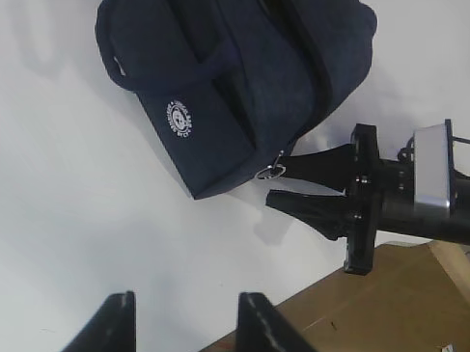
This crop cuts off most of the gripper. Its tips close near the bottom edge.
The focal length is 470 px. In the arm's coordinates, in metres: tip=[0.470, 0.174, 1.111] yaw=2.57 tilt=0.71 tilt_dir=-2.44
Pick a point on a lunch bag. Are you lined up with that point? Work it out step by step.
Lunch bag: at (236, 72)
Spot straight below the gripper: (89, 347)
Error right in the picture ≈ 0.070 m
Error up in the picture ≈ 0.176 m
Picture right, in the arm's axes = (cos(yaw), sin(yaw)) = (cos(2.57), sin(2.57)) = (-0.841, 0.541)
Picture up, in the arm's axes = (-sin(yaw), cos(yaw)) = (-0.541, -0.841)
Move = error right * picture right + error up * picture up = 0.070 * (-0.841, 0.541) + 0.176 * (-0.541, -0.841) = (-0.154, -0.110) m
Target = tip + move = (0.470, 0.174) + (-0.154, -0.110) = (0.316, 0.064) m
Distance to move = sqrt((-0.154)^2 + (-0.110)^2) = 0.189 m
Lined up (within 0.02 m)? 0.189 >= 0.02, so no
